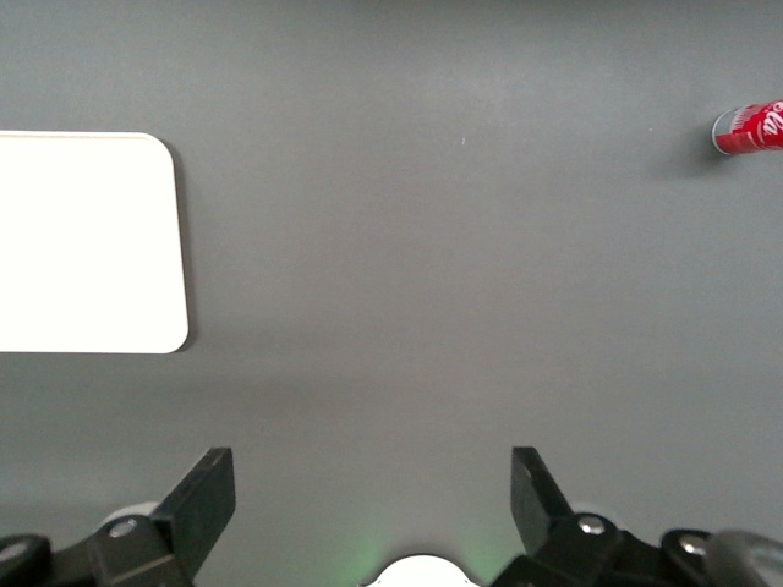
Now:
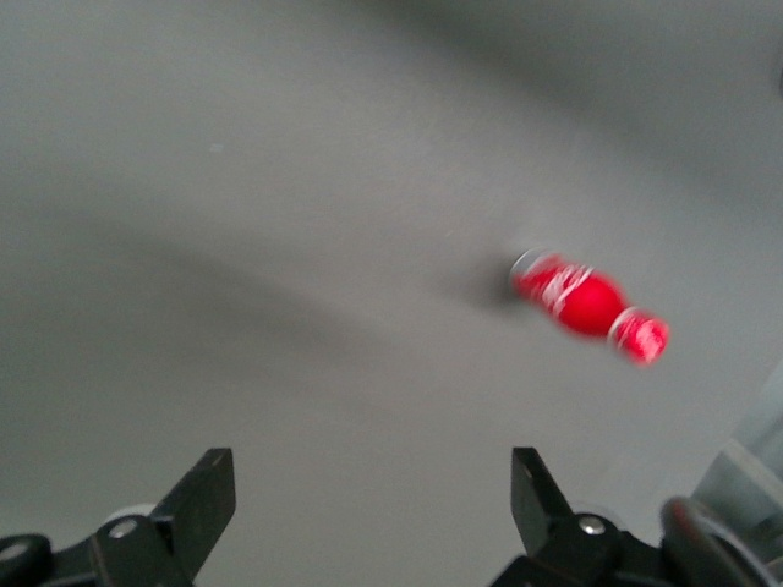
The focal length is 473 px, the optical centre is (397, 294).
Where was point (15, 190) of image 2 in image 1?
[347, 225]
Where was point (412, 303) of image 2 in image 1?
[641, 194]
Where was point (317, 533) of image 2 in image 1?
[627, 406]
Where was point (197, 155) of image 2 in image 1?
[453, 151]
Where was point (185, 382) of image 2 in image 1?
[494, 318]
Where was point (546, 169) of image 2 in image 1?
[712, 43]
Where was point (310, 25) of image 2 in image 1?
[498, 24]
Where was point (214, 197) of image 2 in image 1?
[473, 175]
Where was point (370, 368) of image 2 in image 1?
[625, 258]
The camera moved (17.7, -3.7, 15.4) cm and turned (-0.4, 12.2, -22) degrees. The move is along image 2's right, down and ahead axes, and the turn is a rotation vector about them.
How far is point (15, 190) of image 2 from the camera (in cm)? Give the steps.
In image 1: (347, 225)
Lens distortion: small
With the camera's turn undone = (347, 225) rotated by (0.4, -12.2, 22) degrees = (276, 185)
Disparity in x = 276 − 15 = 261 px
Pixels from centre = 276 − 397 = -121 px
Depth = (focal length × move right − pixels from centre × move ahead) / disparity = (473 × 17.7 − (-121) × 15.4) / 261 = (8372.1 − (-1863.4)) / 261 = 10235.5 / 261 = 39.2 cm
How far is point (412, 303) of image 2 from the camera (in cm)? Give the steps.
In image 1: (641, 194)
Lens distortion: small
With the camera's turn undone = (641, 194) rotated by (0.4, -12.2, 22) degrees = (545, 272)
Disparity in x = 545 − 412 = 133 px
Pixels from centre = 545 − 397 = 148 px
Depth = (focal length × move right − pixels from centre × move ahead) / disparity = (473 × 17.7 − 148 × 15.4) / 133 = (8372.1 − 2279.2) / 133 = 6092.9 / 133 = 45.8 cm
